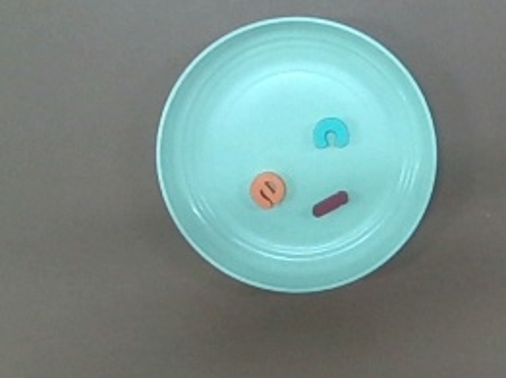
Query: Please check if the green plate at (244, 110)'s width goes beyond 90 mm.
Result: yes
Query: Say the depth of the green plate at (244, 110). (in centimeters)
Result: About 54.0 cm from the camera.
